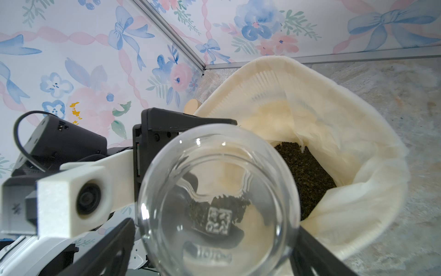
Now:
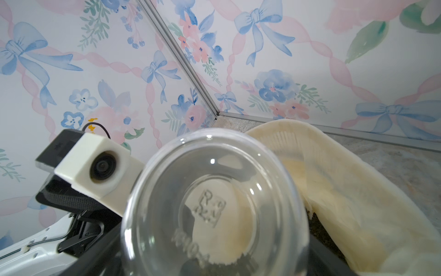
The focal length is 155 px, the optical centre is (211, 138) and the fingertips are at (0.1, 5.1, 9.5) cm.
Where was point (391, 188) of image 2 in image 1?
[361, 106]
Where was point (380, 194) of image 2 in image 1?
[352, 114]
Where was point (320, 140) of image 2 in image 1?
[297, 73]
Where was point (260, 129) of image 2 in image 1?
[237, 75]
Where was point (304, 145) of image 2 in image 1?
[284, 81]
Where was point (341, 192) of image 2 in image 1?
[323, 122]
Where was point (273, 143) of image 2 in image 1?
[255, 87]
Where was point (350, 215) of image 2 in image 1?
[331, 141]
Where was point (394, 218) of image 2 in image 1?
[364, 134]
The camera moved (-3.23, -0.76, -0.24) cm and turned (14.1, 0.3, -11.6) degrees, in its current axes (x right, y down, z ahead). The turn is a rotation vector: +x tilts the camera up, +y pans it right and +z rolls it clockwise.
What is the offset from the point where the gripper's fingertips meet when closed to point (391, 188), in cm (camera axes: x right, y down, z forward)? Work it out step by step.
Match in image 1: (361, 106)
Lens distortion: small
Without the rotation = (361, 106) rotated by (-14.1, -0.3, 11.6) degrees = (360, 175)
Disparity in x = 360 - 391 = -31 px
Pixels from centre = 360 - 211 = 149 px
Depth = (focal length * move right - pixels from centre * move ahead) / disparity = (155 * (-3.23) - 149 * (-0.24)) / (-31) = (-500.65 - (-35.76)) / (-31) = -464.89 / (-31) = 15.0 cm
Right of the camera ≈ 17.6 cm
Down from the camera ≈ 4.6 cm
From the fingertips = (right, down, depth) - fingertips = (17.6, 4.6, 15.0) - (0.1, 5.1, 9.5) = (17.5, -0.5, 5.5) cm
If I closed now, would that point be between the fingertips? no
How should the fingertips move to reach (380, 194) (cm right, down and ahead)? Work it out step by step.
Match in image 1: (352, 114)
Lens distortion: small
Without the rotation = (352, 114) rotated by (-14.1, -0.3, 11.6) degrees = (351, 181)
Disparity in x = 351 - 380 = -29 px
Pixels from centre = 351 - 211 = 140 px
Depth = (focal length * move right - pixels from centre * move ahead) / disparity = (155 * (-3.23) - 140 * (-0.24)) / (-29) = (-500.65 - (-33.6)) / (-29) = -467.05 / (-29) = 16.1 cm
Right of the camera ≈ 17.7 cm
Down from the camera ≈ 5.5 cm
From the fingertips = (right, down, depth) - fingertips = (17.7, 5.5, 16.1) - (0.1, 5.1, 9.5) = (17.6, 0.4, 6.6) cm
If I closed now, would that point be between the fingertips? no
